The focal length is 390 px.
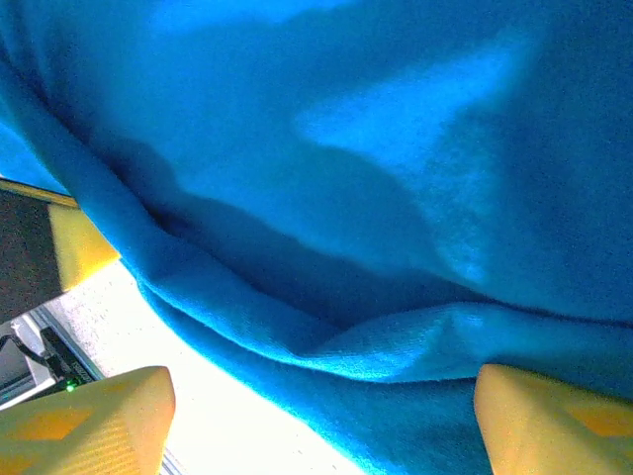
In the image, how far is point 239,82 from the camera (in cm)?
10.8

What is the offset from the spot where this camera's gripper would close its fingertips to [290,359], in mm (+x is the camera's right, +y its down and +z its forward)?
(-10, 0, 21)

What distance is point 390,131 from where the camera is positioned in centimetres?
8.3

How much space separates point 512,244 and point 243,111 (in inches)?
3.10

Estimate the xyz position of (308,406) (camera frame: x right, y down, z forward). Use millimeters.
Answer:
(-3, 54, 127)

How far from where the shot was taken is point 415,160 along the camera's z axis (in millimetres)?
82

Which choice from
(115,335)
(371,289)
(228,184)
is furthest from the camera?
(115,335)

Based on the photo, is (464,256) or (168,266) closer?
(464,256)

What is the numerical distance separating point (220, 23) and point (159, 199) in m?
0.08

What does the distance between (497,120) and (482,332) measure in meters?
0.04

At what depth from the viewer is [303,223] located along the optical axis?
0.11 m

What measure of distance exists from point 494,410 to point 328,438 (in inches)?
2.43

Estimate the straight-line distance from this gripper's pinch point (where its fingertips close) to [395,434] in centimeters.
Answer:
3.6

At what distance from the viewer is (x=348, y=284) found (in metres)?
0.11

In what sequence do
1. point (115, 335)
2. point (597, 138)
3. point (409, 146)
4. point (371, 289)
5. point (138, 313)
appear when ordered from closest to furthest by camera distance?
point (597, 138), point (409, 146), point (371, 289), point (138, 313), point (115, 335)

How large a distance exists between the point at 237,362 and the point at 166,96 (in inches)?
3.80

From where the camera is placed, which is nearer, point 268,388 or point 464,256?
point 464,256

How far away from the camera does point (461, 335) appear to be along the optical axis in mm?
85

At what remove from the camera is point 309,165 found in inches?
4.00

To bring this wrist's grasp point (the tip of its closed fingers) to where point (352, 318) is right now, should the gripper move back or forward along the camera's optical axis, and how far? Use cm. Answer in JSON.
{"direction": "forward", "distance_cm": 2.0}

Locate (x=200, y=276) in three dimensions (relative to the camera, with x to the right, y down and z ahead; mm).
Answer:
(-41, 12, 136)

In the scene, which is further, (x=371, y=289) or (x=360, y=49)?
(x=371, y=289)

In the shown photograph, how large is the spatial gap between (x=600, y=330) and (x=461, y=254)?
2.8 centimetres

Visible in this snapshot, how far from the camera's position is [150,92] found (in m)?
0.14

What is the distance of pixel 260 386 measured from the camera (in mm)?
136

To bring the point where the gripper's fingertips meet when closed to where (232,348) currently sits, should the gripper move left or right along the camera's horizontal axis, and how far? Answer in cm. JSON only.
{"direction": "left", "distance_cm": 3.2}

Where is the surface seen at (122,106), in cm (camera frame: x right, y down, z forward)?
(-7.8, -5.4, 15.4)
